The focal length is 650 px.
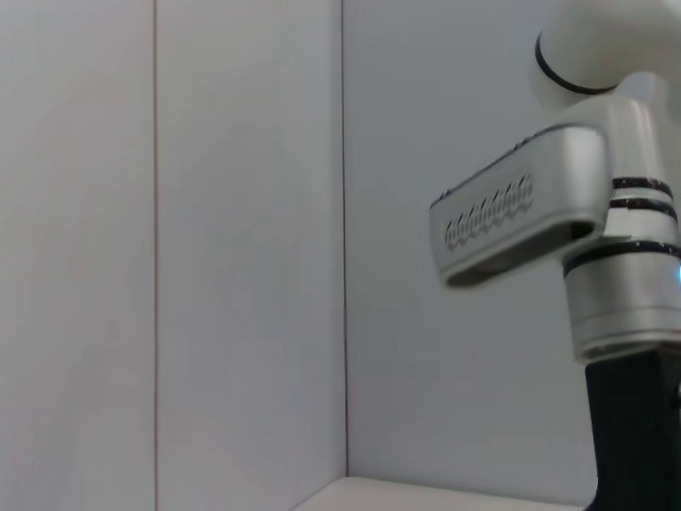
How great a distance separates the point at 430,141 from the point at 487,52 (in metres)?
0.125

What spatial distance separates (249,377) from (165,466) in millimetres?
139

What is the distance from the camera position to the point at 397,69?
84.8cm

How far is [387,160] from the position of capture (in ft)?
2.813

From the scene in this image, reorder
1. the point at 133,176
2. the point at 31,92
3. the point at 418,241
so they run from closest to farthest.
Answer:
the point at 31,92
the point at 133,176
the point at 418,241

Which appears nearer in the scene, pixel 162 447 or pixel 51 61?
pixel 51 61

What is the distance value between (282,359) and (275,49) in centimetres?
34.3

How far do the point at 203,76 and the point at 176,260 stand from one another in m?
0.173

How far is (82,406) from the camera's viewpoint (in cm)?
46.2

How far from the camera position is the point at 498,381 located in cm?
80.7

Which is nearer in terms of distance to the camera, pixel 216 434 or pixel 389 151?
pixel 216 434

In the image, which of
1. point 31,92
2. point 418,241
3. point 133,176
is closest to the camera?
point 31,92

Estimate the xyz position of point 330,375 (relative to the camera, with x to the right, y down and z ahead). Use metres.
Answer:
(-0.004, 0.152, 0.839)

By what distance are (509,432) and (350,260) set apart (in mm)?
297

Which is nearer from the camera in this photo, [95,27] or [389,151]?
[95,27]

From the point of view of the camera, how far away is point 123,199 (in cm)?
50.1

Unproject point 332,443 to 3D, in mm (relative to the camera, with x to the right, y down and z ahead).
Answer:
(-1, 241, 846)

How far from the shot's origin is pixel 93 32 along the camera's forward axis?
0.473 meters

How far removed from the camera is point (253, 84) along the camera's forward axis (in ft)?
2.218

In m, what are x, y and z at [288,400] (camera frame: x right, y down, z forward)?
(-0.051, 0.162, 0.738)

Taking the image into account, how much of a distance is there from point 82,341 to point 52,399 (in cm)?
4.5

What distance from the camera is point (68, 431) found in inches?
17.76

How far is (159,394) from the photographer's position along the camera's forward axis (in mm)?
536
